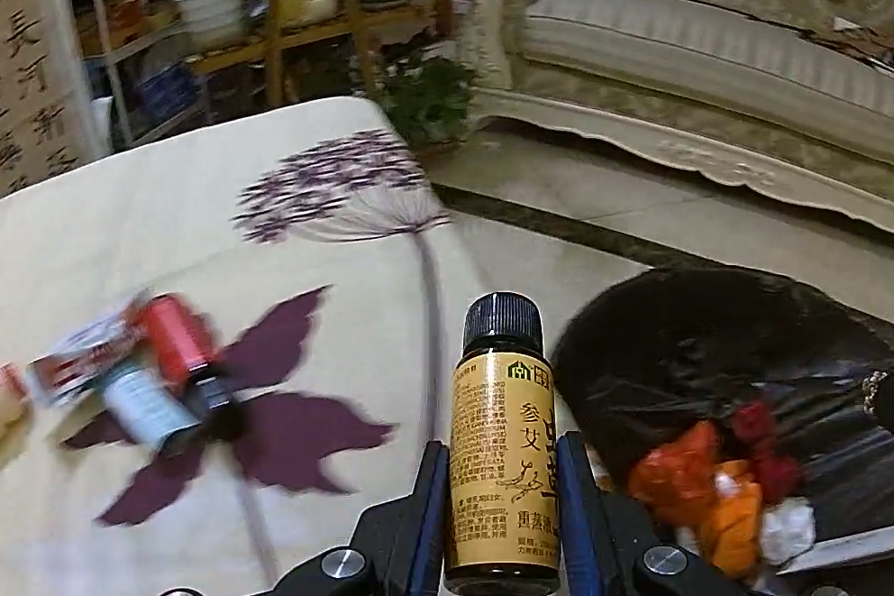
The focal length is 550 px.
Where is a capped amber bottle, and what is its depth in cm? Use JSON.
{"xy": [502, 455], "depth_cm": 10.6}
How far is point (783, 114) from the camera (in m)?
1.207
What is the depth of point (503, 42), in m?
1.427
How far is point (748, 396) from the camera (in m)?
0.352
